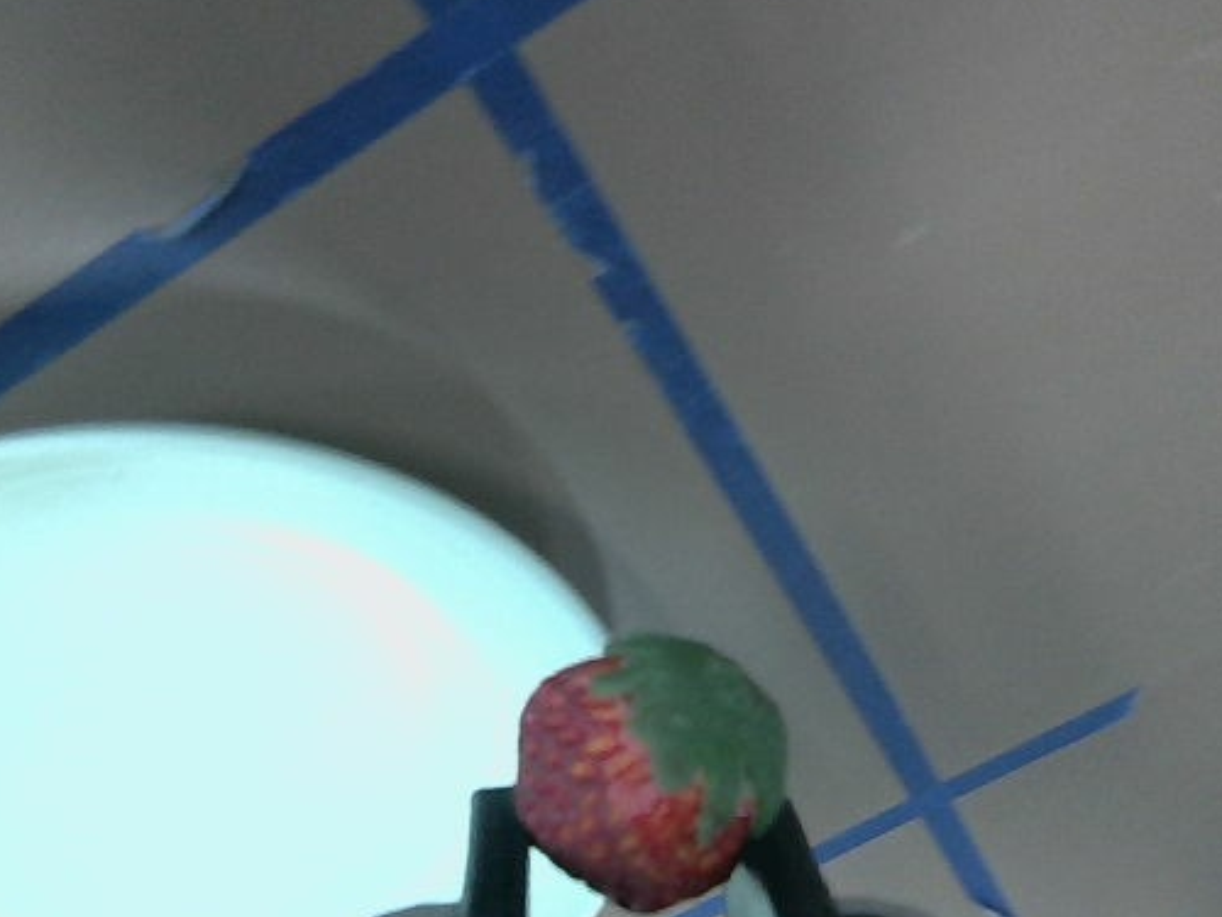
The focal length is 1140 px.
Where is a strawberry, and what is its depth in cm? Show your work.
Location: (648, 771)
Edges: (554, 860), (741, 674)
Apparent span = √((741 − 554)² + (860 − 674)²) = 264 px
True span ≈ 3.2 cm
Distance = focal length × true span ÷ apparent span = 1140 × 3.2 ÷ 264 = 13.8 cm
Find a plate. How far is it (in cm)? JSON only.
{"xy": [123, 705], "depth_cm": 23.7}
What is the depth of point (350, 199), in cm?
18.8
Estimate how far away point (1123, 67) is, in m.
0.198
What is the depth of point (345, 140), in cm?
18.2
